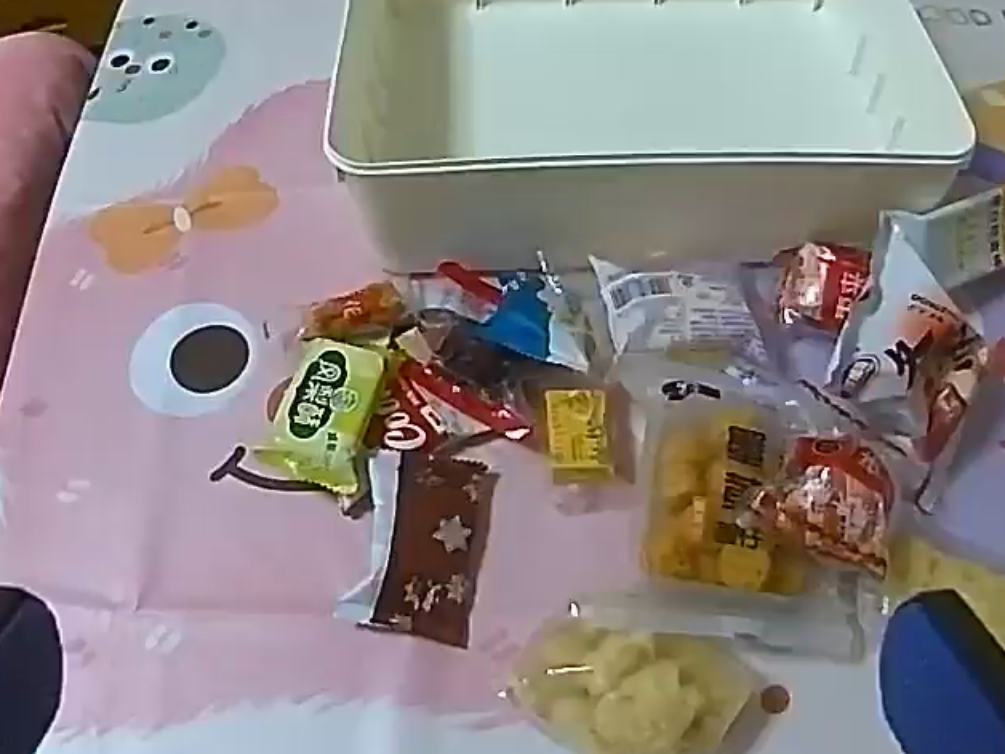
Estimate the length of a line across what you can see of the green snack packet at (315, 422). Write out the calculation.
Actual size ≈ 6.5 cm
Opposite edges: (304, 480), (333, 340)
Apparent size = √((333 − 304)² + (480 − 340)²) = 143 px
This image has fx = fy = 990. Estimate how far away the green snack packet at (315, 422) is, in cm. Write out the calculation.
Distance from the camera = focal length × actual size ÷ apparent size = 990 × 6.5 ÷ 143 = 45.0 cm
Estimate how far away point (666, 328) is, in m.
0.43
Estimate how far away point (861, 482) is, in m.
0.35
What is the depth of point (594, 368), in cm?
42.8
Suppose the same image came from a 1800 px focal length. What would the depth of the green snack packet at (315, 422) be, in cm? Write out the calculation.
Distance from the camera = focal length × actual size ÷ apparent size = 1800 × 6.5 ÷ 143 = 81.8 cm
